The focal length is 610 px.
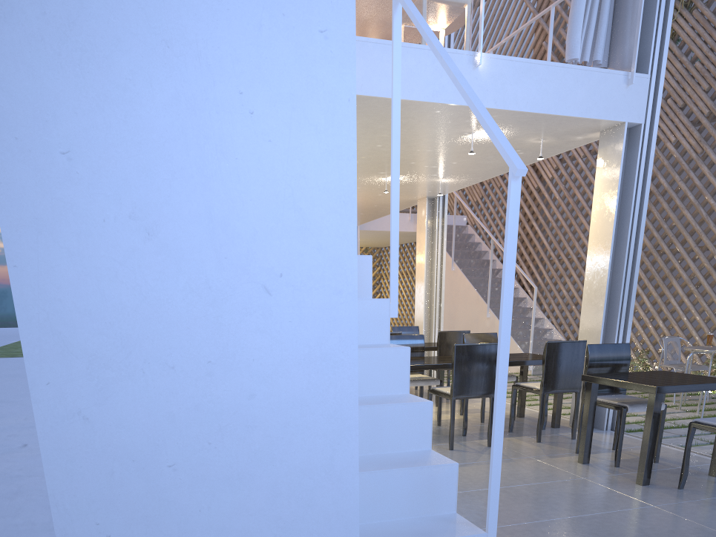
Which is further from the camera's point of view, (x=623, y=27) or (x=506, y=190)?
(x=506, y=190)

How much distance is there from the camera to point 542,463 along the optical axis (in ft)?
7.07

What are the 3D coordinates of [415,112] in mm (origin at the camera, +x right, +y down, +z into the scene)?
(213, -528, 2627)

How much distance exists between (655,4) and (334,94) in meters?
2.80

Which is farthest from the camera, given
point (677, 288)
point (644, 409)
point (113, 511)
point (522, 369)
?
point (677, 288)

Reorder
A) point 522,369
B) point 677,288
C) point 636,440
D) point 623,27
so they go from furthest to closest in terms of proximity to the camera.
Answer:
1. point 677,288
2. point 522,369
3. point 623,27
4. point 636,440

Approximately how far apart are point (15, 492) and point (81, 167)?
193cm

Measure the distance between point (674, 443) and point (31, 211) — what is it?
2.69 metres

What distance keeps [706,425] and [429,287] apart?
2887mm

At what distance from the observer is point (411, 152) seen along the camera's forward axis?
3.26 meters

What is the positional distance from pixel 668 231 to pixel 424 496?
13.8 ft

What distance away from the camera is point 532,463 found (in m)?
2.16

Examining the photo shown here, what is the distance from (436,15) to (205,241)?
2.62 metres

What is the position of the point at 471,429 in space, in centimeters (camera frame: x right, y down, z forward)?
(53, 71, 280)

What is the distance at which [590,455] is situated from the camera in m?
2.14

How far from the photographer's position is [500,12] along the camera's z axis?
6.74 m

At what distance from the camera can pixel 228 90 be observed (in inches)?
15.1

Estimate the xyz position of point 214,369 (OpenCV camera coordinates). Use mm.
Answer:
(-86, 57, 370)

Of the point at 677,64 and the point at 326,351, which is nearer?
the point at 326,351

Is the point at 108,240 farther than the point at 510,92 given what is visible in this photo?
No

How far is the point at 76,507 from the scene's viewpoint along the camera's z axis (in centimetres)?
34

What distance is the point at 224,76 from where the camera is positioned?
383 mm

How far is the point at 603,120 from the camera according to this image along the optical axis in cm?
275
